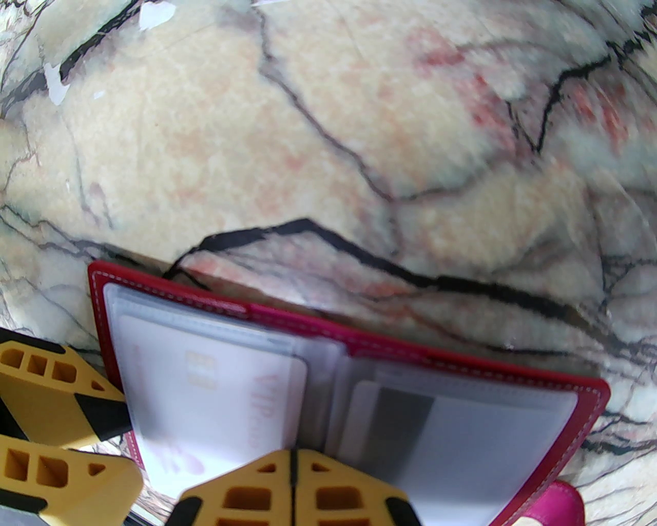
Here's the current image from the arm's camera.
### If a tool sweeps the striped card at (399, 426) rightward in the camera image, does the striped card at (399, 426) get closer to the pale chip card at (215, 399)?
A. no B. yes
A. no

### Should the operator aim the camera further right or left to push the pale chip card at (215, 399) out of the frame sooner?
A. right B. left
A. right

